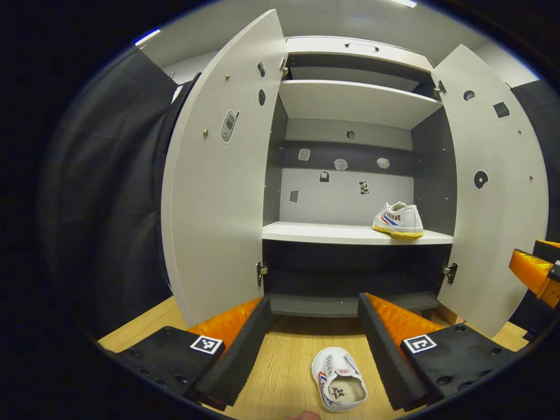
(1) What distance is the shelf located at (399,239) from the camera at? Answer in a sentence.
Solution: It's about 33.4 cm away.
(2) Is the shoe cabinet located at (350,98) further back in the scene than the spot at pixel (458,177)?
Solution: yes
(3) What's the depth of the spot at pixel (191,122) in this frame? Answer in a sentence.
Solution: Its depth is about 15.1 cm.
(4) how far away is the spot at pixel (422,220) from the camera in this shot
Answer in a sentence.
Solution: The camera is 50.5 cm from the spot at pixel (422,220).
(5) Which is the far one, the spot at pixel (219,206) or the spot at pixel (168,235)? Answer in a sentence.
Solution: The spot at pixel (219,206) is more distant.
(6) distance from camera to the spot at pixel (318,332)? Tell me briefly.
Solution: Roughly 41.6 cm.
